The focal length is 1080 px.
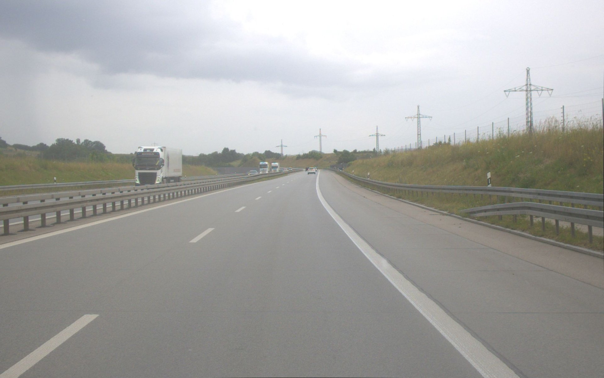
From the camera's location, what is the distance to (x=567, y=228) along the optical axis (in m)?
23.9

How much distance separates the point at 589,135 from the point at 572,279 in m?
27.9

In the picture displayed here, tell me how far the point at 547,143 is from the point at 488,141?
13.5 metres

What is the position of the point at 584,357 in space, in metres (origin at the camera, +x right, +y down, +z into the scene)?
(2.38, 1.42, 8.98)

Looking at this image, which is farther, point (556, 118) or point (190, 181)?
point (190, 181)

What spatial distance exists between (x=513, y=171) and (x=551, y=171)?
3.67 metres

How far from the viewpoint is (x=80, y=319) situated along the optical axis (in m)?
10.9

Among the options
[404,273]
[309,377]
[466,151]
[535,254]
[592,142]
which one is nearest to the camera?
[309,377]

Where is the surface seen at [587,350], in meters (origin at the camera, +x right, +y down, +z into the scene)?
(2.51, 1.43, 9.43)

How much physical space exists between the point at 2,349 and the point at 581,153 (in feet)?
112

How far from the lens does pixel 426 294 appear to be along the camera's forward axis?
13.5 metres

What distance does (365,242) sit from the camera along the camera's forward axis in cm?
2308

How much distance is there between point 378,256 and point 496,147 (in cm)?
3667

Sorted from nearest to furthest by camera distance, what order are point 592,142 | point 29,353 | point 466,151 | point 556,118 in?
point 29,353, point 592,142, point 556,118, point 466,151

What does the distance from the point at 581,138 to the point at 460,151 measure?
24545mm

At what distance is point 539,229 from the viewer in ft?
85.1

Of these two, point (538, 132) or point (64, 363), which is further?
point (538, 132)

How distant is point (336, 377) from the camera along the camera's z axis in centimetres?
799

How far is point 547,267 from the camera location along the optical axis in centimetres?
1746

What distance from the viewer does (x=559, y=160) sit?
41.9 m

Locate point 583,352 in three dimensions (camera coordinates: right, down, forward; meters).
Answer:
(2.41, 1.41, 9.17)

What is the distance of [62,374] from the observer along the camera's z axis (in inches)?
315

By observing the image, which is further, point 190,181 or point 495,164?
point 190,181
